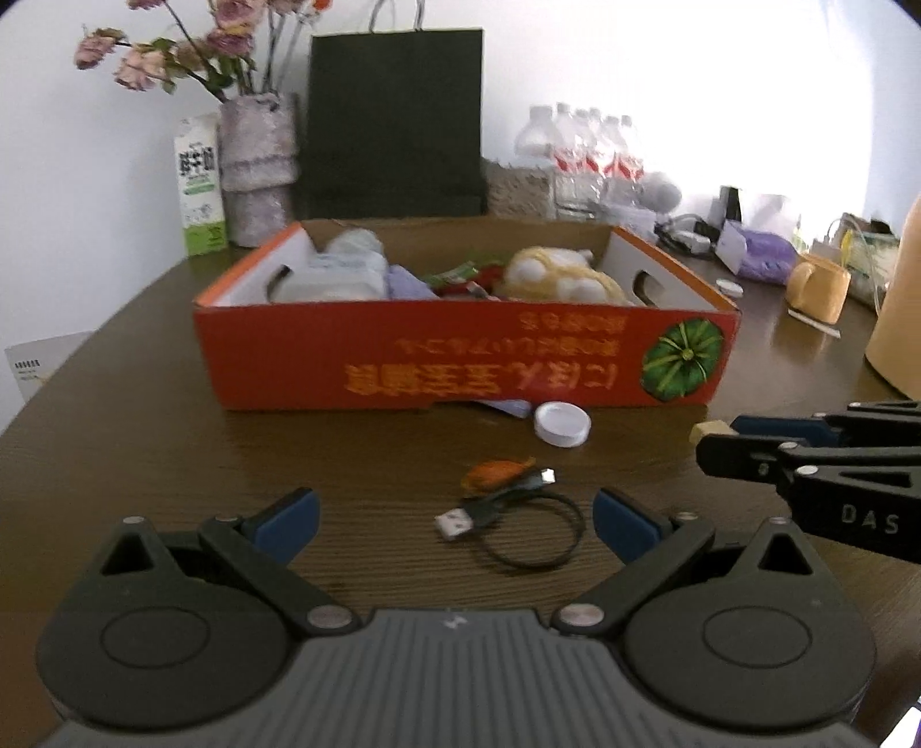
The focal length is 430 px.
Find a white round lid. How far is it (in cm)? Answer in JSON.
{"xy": [561, 424], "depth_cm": 23.3}
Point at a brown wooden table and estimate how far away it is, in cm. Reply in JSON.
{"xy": [172, 460], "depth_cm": 21.0}
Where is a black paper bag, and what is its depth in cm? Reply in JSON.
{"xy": [398, 120], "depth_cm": 52.7}
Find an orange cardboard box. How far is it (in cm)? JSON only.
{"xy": [460, 368], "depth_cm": 23.6}
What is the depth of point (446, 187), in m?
0.585
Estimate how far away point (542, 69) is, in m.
0.584
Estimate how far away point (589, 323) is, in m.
0.222
